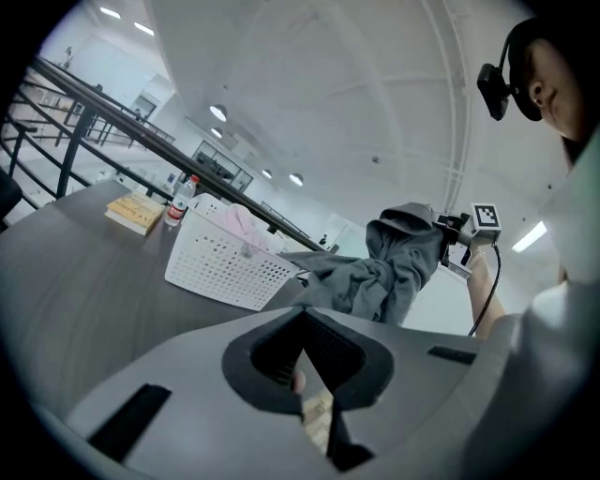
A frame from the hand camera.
Q: Find the depth of the spot at [404, 188].
A: 3.19 meters
Q: Is the white perforated basket at [231, 266] more in the foreground than the spot at [355, 136]? Return a boolean.
A: true
Q: Give an estimate of the distance between the spot at [186, 219] and the white perforated basket at [231, 266].
A: 0.15 meters
Q: Guess how far the spot at [378, 194] is from the lens.
A: 3.94 meters
Q: For this image, determine the depth of the spot at [388, 129].
A: 2.17 meters
Q: does the spot at [413, 146] sit closer to the lens than the spot at [186, 219] does
Return a boolean.
A: false
